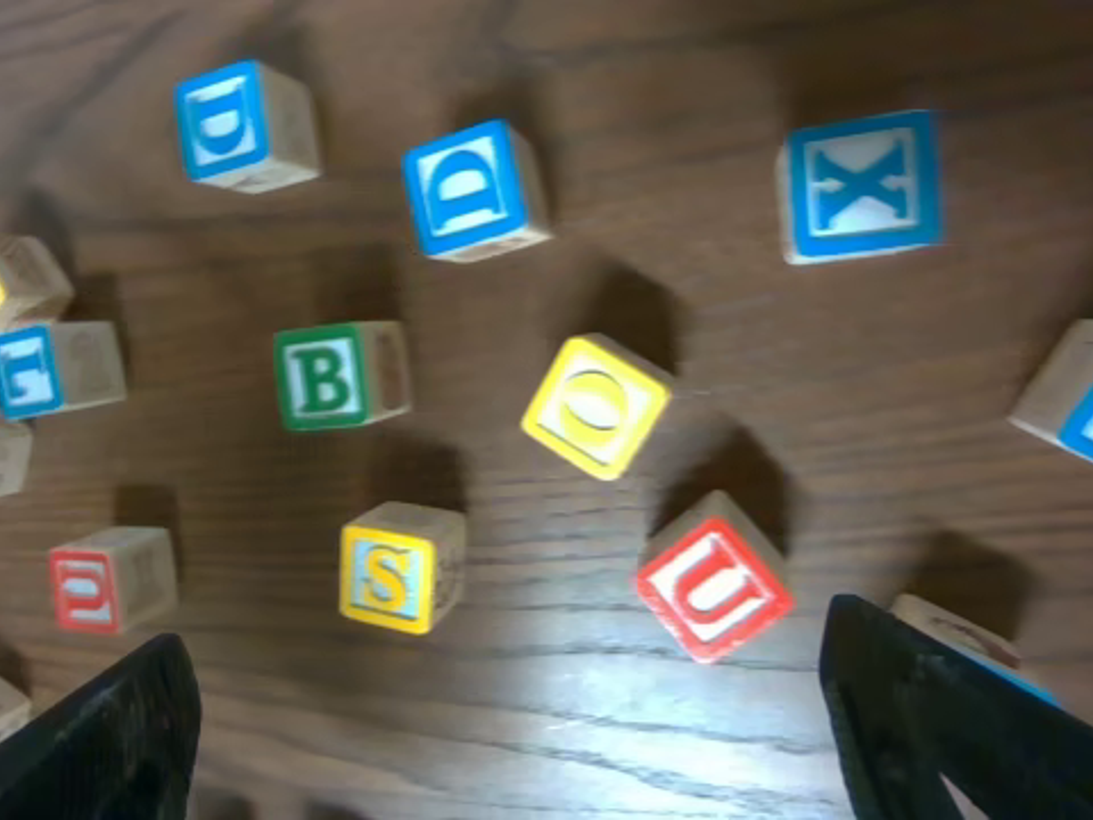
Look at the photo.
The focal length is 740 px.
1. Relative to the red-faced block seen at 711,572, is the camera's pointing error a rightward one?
no
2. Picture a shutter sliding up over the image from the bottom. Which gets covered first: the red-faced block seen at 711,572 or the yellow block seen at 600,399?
the red-faced block
